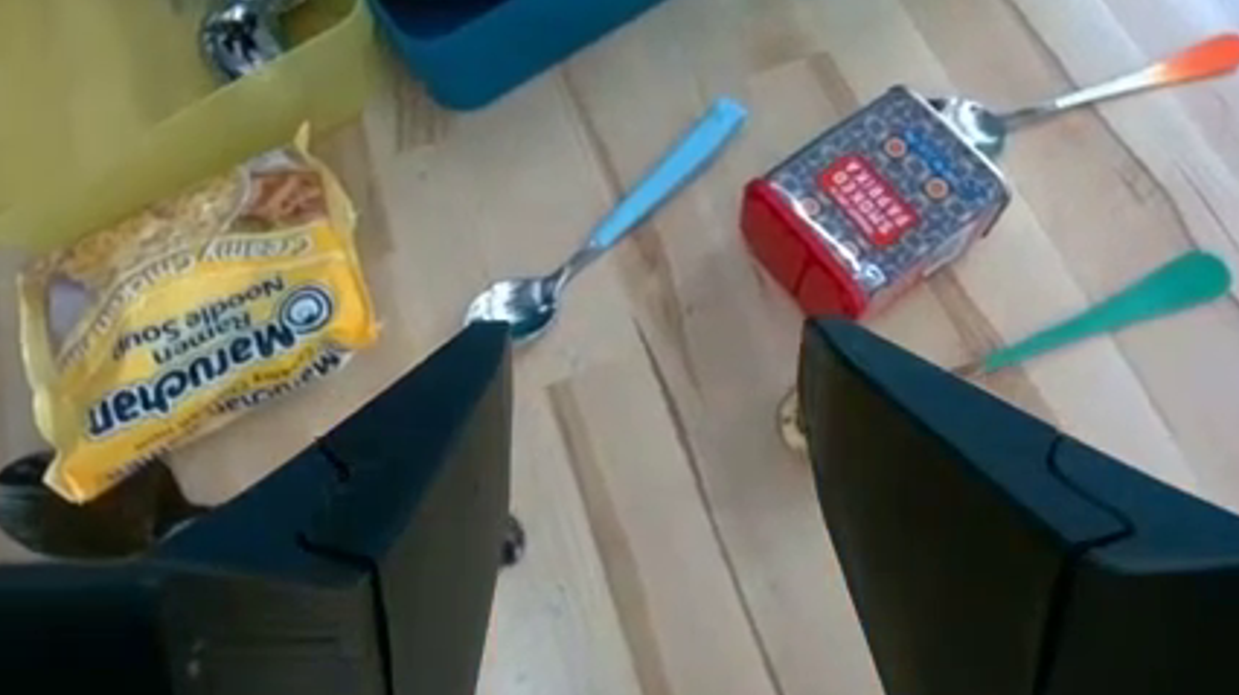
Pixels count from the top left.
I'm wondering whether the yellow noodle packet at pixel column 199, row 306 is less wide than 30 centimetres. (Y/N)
Y
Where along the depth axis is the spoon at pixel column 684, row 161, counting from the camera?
About 41.2 centimetres.
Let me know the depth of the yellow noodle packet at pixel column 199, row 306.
Depth: 36.3 centimetres.
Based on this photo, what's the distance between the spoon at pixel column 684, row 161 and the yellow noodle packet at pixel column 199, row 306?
I get 20.6 centimetres.
